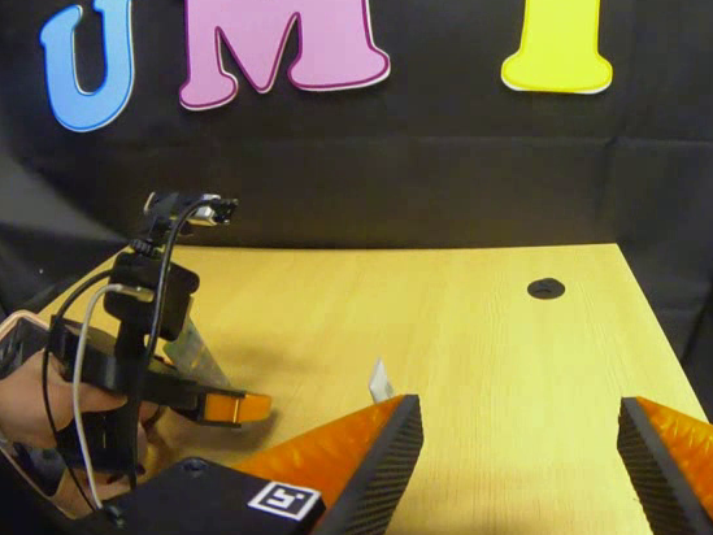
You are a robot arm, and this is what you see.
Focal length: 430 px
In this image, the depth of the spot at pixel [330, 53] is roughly 507 millimeters.
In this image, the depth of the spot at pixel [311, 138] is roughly 599 millimeters.
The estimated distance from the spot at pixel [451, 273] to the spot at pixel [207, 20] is 595 millimeters.
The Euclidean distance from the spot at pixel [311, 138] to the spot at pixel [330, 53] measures 145 millimeters.
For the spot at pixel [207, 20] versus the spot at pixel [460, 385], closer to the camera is the spot at pixel [460, 385].
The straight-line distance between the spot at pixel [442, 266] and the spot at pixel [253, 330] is 308 millimeters.
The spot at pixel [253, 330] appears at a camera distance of 584 millimeters.
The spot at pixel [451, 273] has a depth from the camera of 614 millimeters.
